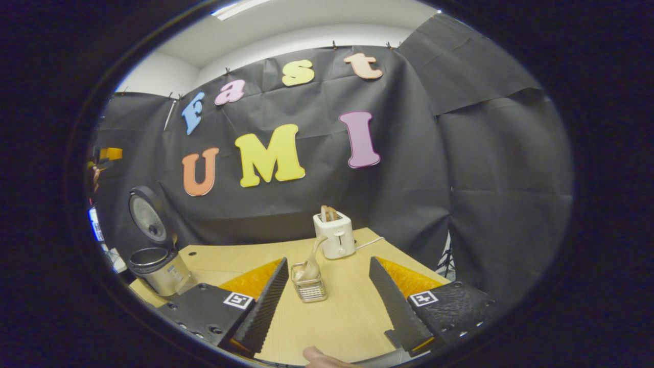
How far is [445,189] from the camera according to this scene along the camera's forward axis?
0.683 meters

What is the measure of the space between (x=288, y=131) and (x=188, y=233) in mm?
995

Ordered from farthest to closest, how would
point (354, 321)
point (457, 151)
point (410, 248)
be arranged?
1. point (410, 248)
2. point (457, 151)
3. point (354, 321)

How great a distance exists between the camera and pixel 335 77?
0.706 meters

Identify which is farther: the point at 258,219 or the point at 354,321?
the point at 258,219

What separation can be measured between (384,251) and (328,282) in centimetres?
25.4

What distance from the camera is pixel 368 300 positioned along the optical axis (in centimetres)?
31.8

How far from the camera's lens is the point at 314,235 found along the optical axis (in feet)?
2.750

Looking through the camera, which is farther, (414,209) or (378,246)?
(414,209)

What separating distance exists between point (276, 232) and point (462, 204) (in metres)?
0.943

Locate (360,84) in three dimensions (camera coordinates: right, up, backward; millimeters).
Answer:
(201, 702, -694)

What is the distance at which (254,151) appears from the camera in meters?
0.783

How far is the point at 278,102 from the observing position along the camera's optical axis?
0.764 m

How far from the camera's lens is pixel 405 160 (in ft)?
2.384

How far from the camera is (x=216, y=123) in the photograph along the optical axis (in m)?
0.797

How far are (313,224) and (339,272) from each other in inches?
14.63

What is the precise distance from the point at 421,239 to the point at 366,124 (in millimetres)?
698

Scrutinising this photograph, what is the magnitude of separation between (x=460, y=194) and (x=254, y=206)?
1.025 metres

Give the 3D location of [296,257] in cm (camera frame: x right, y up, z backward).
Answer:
(-10.8, -26.5, -63.1)

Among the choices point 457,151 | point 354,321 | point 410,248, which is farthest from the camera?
point 410,248

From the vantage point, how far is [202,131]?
801 mm

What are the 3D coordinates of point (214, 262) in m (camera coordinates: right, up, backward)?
(-0.507, -0.332, -0.604)
